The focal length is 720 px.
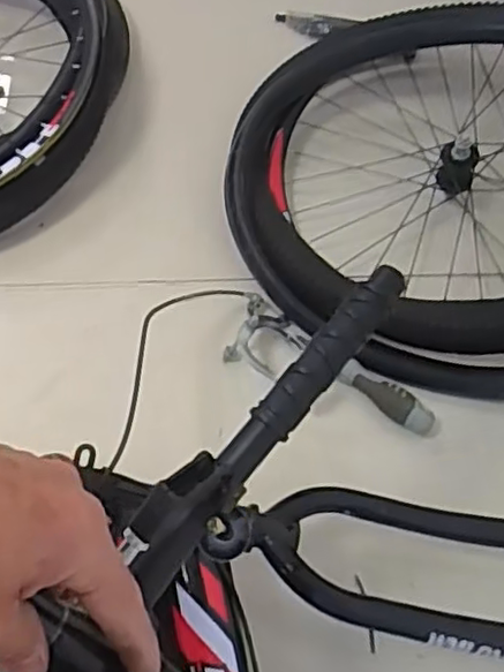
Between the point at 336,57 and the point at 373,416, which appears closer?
the point at 373,416

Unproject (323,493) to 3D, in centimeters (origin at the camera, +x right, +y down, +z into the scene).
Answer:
(6.2, 13.8, 67.1)

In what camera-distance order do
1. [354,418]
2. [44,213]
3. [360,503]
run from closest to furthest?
[360,503] < [354,418] < [44,213]

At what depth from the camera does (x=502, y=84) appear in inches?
37.25

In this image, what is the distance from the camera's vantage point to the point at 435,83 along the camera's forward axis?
1.037 meters

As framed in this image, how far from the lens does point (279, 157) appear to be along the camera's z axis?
2.960ft

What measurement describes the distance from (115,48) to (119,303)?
0.362 metres

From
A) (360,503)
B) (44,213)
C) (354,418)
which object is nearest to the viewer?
(360,503)

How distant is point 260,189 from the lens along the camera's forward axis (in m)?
0.845

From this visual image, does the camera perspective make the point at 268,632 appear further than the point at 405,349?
No

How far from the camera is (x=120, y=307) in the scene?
0.825 metres

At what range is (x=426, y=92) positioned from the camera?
1029 mm

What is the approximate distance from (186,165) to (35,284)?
0.334 meters

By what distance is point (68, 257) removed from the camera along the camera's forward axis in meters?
0.865

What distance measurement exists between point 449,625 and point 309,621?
14.0cm

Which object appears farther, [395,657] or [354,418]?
[354,418]

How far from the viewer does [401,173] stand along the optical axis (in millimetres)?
875

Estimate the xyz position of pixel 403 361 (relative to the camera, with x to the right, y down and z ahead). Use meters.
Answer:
(0.161, 0.024, 0.802)

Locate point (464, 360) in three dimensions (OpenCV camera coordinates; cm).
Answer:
(22.9, 2.3, 81.3)

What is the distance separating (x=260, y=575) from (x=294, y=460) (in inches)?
4.65

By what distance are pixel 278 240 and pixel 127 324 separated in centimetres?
19.9

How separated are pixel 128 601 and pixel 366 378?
1.695 ft

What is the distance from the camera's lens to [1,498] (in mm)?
260
